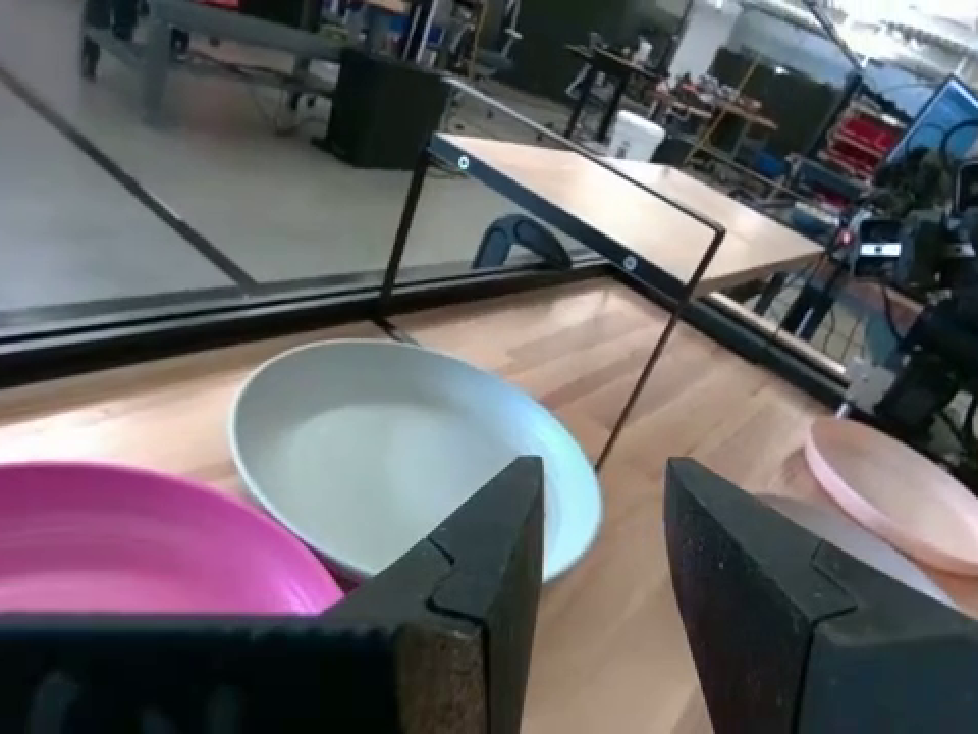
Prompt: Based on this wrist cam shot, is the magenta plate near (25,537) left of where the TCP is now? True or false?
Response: true

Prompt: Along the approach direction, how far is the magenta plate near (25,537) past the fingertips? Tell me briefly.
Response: Close to 10.4 cm.

